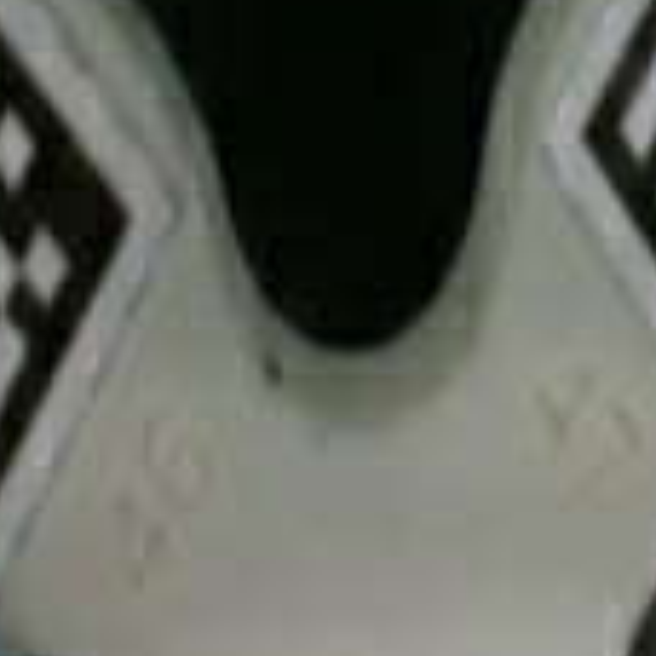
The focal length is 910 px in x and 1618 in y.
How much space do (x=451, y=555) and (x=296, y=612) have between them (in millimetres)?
14

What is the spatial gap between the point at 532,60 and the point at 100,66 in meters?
0.035

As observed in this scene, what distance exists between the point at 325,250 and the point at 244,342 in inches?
1.54

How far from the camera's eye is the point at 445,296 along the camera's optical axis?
8.3 cm

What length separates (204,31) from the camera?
0.110m

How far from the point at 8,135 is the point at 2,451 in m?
0.015

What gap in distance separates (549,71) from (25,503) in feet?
0.156

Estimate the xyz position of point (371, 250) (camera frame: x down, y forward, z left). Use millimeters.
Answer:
(-6, 115, -5)

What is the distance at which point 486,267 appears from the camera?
0.077 metres

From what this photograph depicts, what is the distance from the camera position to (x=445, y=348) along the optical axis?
7.8cm

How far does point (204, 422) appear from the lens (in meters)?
0.077

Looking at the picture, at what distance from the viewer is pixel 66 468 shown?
78 millimetres

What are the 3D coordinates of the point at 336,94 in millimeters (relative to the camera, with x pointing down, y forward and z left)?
(-16, 112, -1)

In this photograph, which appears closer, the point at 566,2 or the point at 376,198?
the point at 566,2

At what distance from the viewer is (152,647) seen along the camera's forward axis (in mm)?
80

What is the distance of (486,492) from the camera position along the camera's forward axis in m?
0.077

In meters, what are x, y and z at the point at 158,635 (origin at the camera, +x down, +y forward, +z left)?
(0.015, 0.080, 0.015)

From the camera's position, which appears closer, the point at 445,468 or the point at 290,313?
the point at 445,468

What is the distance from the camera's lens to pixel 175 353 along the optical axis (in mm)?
77

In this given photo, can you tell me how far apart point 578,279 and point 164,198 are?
3.4 cm
